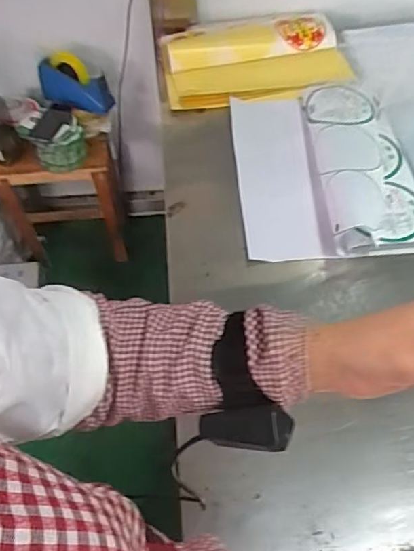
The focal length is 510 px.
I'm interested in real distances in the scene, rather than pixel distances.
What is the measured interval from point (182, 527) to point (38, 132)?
1183mm

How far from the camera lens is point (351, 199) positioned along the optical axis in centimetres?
106.8

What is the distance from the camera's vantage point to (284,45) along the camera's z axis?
1.429 metres

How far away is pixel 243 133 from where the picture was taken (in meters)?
1.211

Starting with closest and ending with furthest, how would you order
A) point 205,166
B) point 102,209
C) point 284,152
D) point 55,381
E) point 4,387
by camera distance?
point 4,387 → point 55,381 → point 284,152 → point 205,166 → point 102,209

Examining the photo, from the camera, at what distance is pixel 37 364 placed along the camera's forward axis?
0.330m

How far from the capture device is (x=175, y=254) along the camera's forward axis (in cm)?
131.2

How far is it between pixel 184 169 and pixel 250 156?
0.172 meters

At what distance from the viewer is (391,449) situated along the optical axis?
30.46 inches

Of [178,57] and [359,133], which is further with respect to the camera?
[178,57]

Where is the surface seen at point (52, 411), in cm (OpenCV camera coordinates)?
(-11.1, 9.8, 35.6)

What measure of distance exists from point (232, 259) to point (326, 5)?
861mm

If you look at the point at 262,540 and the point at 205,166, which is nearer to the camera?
the point at 262,540

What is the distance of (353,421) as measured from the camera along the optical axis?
31.45 inches

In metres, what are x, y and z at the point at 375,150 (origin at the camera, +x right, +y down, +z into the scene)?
(0.364, -0.264, 1.130)

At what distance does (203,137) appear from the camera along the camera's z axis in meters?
1.278

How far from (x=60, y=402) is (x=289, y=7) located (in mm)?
1501

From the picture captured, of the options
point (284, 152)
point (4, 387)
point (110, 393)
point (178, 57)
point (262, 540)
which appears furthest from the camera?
point (178, 57)

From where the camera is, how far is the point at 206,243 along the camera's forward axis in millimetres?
1292

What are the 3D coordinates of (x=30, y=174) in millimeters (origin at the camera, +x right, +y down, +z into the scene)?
(-510, -286, 1521)

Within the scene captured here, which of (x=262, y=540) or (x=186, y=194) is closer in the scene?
(x=262, y=540)

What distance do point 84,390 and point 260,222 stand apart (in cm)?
87.1

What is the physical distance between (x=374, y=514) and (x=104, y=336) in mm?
541
